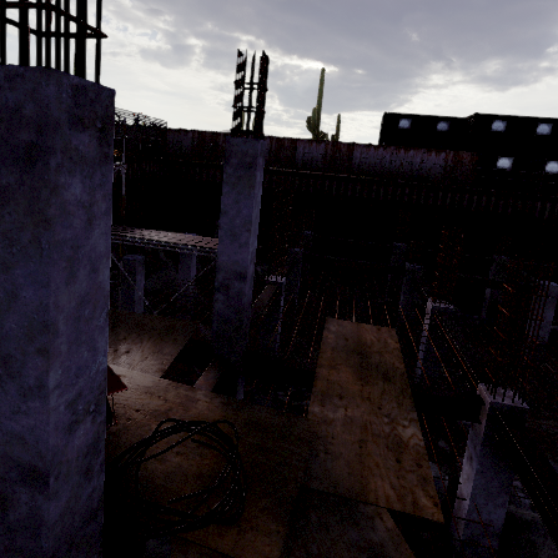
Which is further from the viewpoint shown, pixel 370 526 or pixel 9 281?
pixel 370 526

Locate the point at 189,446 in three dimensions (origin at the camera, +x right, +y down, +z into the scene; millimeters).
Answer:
(-1172, 2113, 5407)

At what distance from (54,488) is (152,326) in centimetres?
623

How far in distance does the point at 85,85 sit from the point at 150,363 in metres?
5.86

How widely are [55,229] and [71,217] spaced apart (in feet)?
0.48

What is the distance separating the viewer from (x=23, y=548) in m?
2.84

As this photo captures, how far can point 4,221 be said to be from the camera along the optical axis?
2.23m

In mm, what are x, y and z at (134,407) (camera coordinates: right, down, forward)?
(-2122, 1831, 6006)

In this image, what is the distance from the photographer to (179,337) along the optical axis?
8.44m

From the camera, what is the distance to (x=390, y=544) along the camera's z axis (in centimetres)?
452

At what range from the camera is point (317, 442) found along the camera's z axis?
5.85 metres

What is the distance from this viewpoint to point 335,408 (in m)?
6.66

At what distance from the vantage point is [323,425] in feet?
20.4

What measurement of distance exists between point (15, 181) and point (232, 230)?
511 centimetres

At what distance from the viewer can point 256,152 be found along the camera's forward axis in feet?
22.2

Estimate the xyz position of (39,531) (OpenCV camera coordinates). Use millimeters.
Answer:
(-1575, 1626, 2774)

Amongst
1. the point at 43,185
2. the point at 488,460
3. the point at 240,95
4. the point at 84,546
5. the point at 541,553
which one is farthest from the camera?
the point at 541,553

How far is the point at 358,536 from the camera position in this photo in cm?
457

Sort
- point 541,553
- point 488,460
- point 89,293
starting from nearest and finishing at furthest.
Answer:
point 89,293 < point 488,460 < point 541,553

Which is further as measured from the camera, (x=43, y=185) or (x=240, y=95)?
(x=240, y=95)

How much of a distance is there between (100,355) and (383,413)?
500 cm

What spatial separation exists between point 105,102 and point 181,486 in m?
4.18

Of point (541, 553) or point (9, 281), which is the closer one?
point (9, 281)
